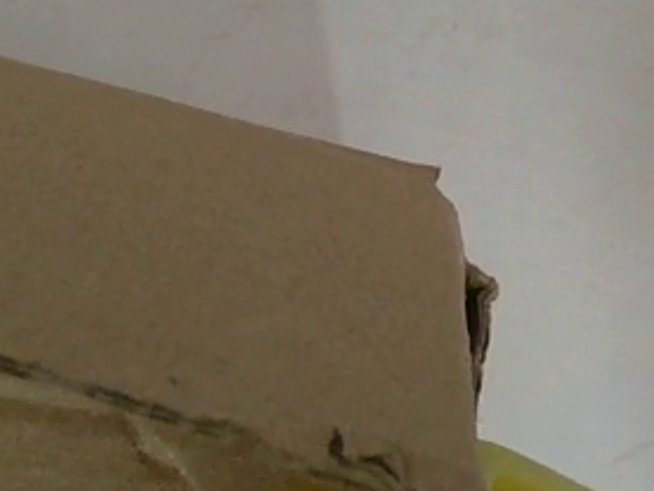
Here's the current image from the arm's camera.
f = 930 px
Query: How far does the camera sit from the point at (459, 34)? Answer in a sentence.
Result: Its depth is about 10.0 in.
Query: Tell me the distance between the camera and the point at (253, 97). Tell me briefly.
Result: Estimated at 10.0 in.
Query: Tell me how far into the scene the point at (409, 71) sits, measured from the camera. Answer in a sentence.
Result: The depth is 10.0 in.
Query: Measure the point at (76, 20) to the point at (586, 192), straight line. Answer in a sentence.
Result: My estimate is 5.8 in.
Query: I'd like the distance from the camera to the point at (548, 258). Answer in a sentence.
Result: That's 9.8 in.
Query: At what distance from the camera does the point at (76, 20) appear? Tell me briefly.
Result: 10.1 in.
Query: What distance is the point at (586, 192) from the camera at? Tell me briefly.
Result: Estimated at 9.9 in.
